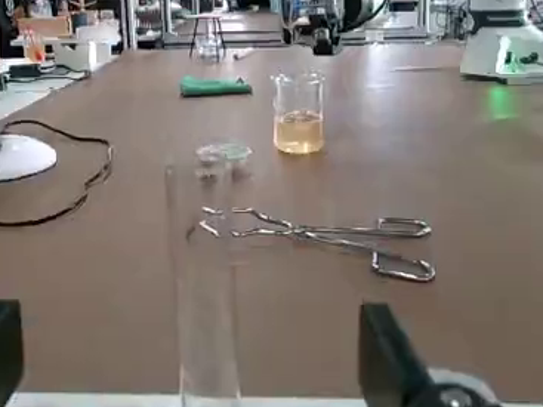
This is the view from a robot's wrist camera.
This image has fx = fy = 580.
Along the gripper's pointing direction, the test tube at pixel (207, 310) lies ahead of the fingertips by 23.2 centimeters.
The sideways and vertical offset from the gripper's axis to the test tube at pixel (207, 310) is 0.7 centimeters left and 11.0 centimeters down.
